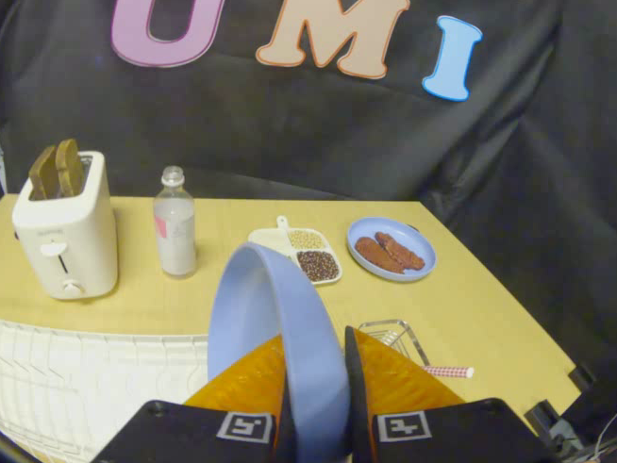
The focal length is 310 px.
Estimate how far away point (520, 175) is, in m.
0.98
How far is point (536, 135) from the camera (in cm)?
90.5
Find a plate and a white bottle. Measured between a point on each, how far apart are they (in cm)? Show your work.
Plate: at (374, 224), depth ≈ 69.3 cm
White bottle: at (173, 203), depth ≈ 39.5 cm
Difference across the image ≈ 32.4 cm
Depth difference = 69.3 - 39.5 = 29.8 cm
Total distance = √(difference across the image² + depth difference²) = √(32.4² + 29.8²) = 44.0 cm
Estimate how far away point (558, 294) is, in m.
0.83
